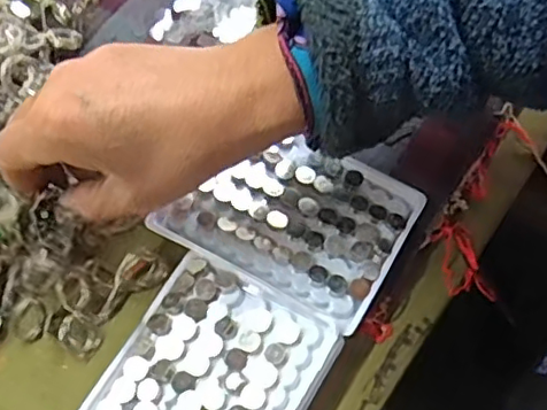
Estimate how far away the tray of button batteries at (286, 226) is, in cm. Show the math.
Edges: (153, 213), (360, 324)
Physical size: about 13.2 cm
Size in the image = sqrt((360 - 153)^2 + (324 - 213)^2) = 235 px
Focal length: about 670 px
Distance = focal length * physical size / size in the image = 670 * 13.2 / 235 = 37.6 cm
